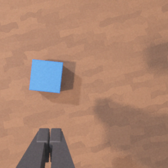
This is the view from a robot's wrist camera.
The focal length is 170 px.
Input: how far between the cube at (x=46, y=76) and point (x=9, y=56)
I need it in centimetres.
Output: 7.5 centimetres
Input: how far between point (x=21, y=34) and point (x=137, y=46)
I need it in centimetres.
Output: 17.0 centimetres
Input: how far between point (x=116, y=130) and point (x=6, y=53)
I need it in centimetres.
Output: 19.5 centimetres
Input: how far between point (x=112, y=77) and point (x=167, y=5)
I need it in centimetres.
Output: 13.1 centimetres
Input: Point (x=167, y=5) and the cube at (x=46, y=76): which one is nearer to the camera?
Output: The cube at (x=46, y=76)
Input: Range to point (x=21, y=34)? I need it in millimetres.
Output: 240 millimetres
